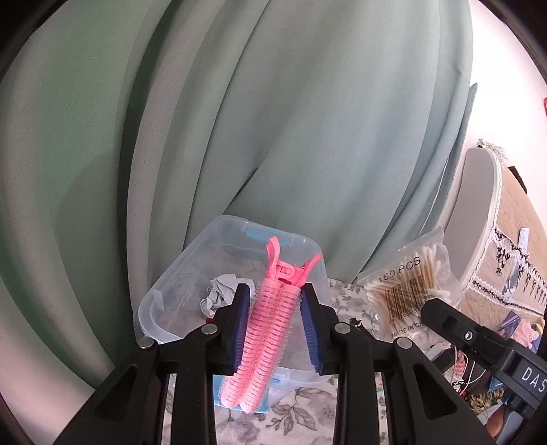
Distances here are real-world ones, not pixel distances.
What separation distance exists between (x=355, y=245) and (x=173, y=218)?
1.398 ft

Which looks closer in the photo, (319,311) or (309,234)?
(319,311)

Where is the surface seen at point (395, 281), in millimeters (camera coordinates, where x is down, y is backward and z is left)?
(34, -134, -91)

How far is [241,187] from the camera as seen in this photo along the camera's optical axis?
465mm

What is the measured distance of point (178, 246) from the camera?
1.404ft

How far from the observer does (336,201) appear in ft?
1.553

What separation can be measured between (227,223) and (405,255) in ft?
1.082

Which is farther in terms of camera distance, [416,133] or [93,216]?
[416,133]

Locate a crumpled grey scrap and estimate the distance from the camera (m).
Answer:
[221,291], 0.340 m

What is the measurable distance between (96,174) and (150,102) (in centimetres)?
13.1

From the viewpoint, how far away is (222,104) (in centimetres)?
33.6

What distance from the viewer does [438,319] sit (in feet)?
0.295

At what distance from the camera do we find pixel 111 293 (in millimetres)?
329

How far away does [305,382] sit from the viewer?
5.93 inches

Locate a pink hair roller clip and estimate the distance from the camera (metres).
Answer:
[265, 329], 0.102 metres

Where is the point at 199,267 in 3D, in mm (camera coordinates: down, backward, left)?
(52, -330, 120)

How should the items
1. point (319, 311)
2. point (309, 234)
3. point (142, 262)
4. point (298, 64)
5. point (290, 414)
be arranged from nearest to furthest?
point (319, 311)
point (290, 414)
point (142, 262)
point (298, 64)
point (309, 234)

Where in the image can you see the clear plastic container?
(191, 270)

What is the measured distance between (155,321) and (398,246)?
22.22 inches

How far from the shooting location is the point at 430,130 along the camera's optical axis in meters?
0.371
